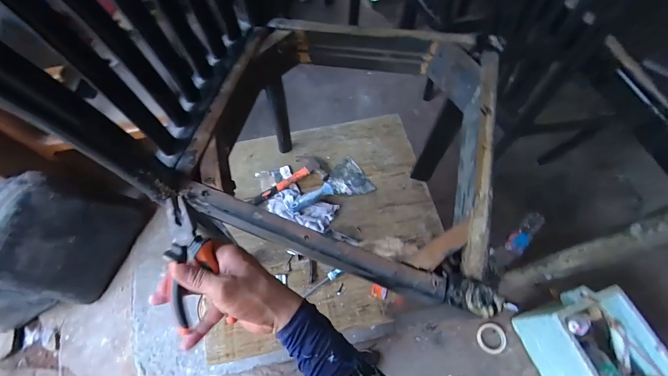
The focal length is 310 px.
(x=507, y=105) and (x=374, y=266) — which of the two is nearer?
(x=374, y=266)

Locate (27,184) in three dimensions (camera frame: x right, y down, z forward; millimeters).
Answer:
(-1004, -12, 1009)

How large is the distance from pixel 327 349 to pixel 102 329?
130.7 cm

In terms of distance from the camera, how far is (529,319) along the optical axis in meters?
1.03

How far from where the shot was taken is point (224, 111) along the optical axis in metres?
0.42

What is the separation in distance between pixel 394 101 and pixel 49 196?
1489 millimetres

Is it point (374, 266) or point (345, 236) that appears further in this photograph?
point (345, 236)

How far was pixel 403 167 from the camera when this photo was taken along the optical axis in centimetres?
88.4

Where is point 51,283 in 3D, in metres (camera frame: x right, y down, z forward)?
(-0.986, 0.334, 1.077)

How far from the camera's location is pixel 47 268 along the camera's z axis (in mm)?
1033

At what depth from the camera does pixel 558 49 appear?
77.8 cm

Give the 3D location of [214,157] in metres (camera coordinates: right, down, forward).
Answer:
(-0.151, -0.039, 0.389)

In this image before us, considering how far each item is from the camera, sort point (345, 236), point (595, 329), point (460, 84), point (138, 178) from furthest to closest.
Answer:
point (595, 329) > point (345, 236) > point (460, 84) > point (138, 178)

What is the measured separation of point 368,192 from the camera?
0.81 m

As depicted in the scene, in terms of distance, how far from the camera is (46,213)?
1.01m

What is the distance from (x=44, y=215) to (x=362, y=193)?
1.05 metres

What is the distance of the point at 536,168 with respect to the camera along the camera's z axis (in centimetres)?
133.4

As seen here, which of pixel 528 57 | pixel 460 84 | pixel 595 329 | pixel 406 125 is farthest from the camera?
pixel 406 125

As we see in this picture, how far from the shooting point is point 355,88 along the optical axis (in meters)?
1.60

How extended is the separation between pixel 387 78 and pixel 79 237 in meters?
1.48

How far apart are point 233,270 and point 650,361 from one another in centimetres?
122.4

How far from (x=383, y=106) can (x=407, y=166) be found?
0.86 metres

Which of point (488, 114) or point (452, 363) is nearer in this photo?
point (488, 114)
